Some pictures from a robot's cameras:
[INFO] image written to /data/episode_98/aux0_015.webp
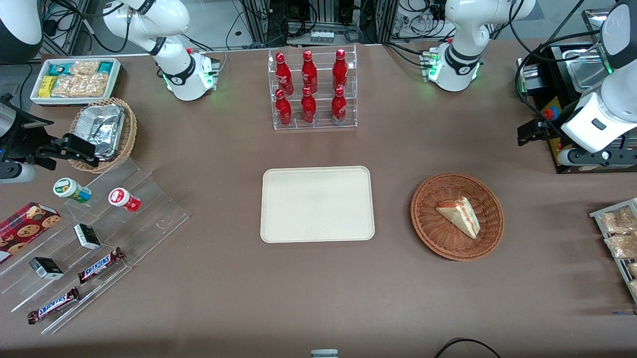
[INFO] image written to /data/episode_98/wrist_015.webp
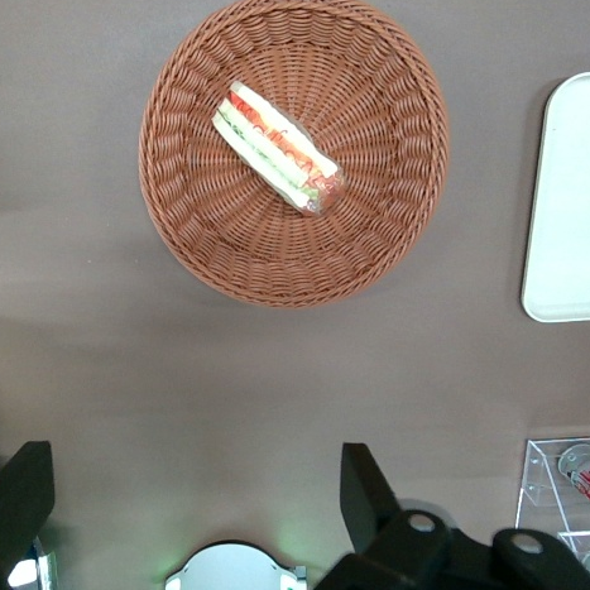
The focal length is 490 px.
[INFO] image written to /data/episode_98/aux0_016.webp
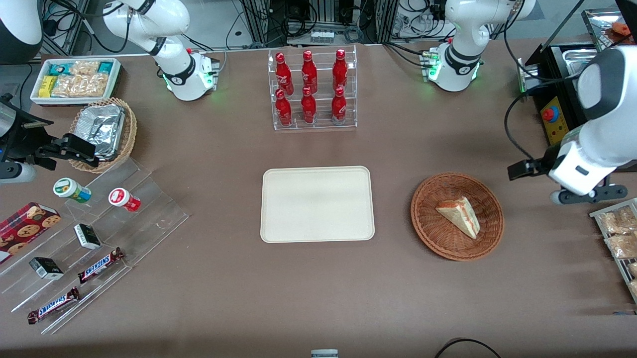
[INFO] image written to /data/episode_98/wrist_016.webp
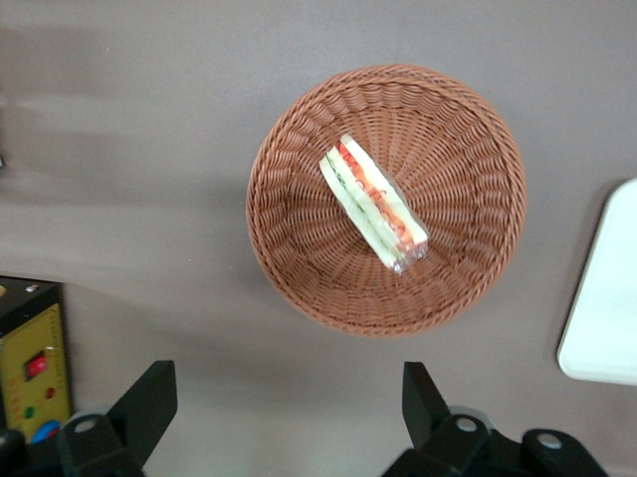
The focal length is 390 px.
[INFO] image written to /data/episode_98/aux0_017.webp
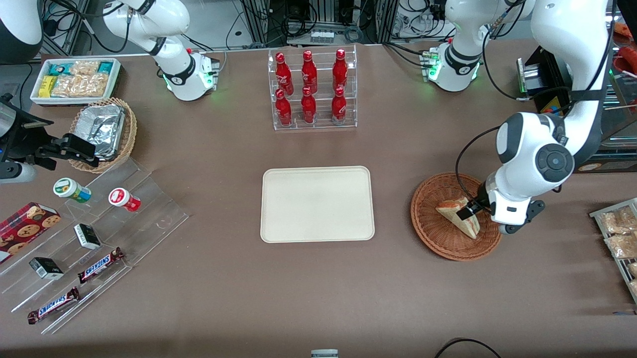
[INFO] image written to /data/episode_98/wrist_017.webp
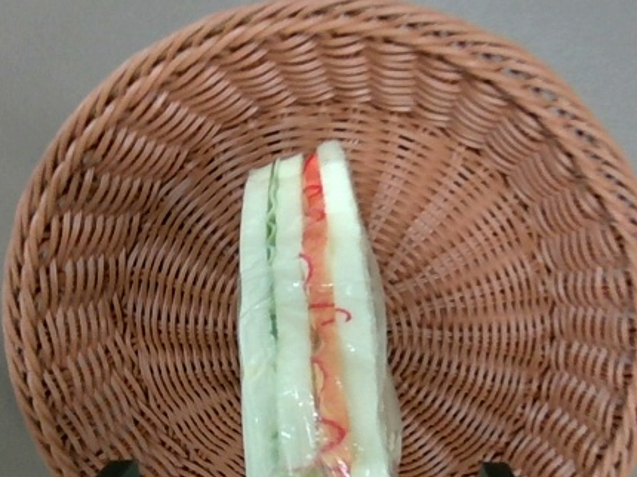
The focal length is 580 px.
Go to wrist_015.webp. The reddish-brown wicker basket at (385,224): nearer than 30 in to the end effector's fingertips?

yes

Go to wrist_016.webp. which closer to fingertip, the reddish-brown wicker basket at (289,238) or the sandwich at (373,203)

the sandwich

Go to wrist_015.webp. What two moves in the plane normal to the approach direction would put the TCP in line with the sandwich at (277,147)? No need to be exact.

right 2 in; up 5 in

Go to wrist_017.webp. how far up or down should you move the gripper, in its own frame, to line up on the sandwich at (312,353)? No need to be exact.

up 1 in

